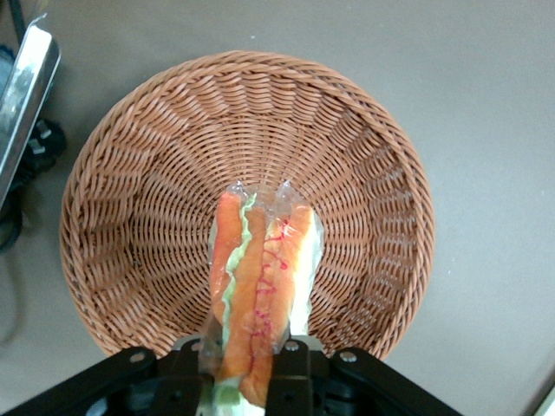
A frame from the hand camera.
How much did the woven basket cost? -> I can't tell from the photo.
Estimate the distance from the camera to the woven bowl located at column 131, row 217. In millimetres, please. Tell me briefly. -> Approximately 295 mm.
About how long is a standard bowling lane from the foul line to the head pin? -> It is about 18.3 metres, or 60 feet, long.
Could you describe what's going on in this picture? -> A black gripper is at the bottom of the view, with a plastic-wrapped item that looks like a sandwich at its jaws. Behind it is a round, brown wicker basket on a plain grey surface. Part of a metallic object and some dark items show at the left edge.
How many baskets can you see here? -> Just one.
